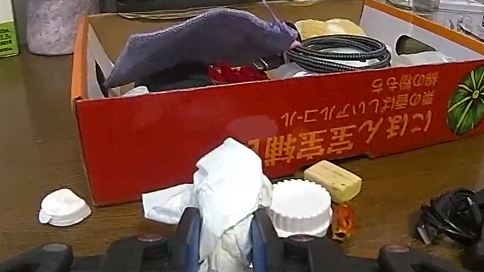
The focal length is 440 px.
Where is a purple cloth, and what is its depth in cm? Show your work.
Location: (222, 35)
Edges: (119, 55), (289, 26)
Apparent size = sqrt((289 - 119)^2 + (55 - 26)^2) = 172 px
Real size ≈ 13.2 cm
Distance = focal length * real size / apparent size = 440 * 13.2 / 172 = 33.8 cm
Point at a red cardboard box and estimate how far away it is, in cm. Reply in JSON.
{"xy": [143, 143], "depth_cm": 24.8}
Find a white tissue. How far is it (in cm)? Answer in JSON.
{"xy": [228, 190], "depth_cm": 15.4}
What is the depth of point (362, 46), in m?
0.376
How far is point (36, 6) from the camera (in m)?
0.533
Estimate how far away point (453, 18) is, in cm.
59.4
